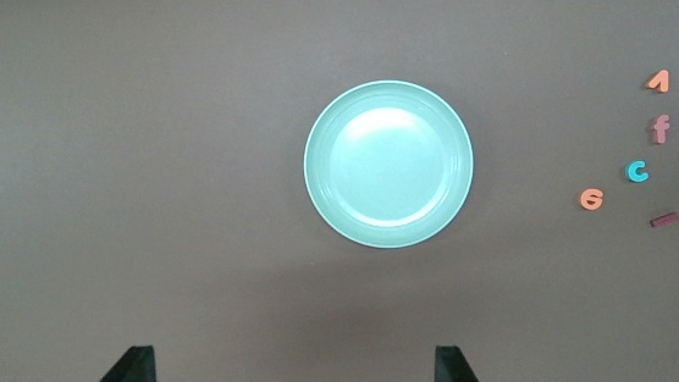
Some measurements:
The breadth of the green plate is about 20 cm.
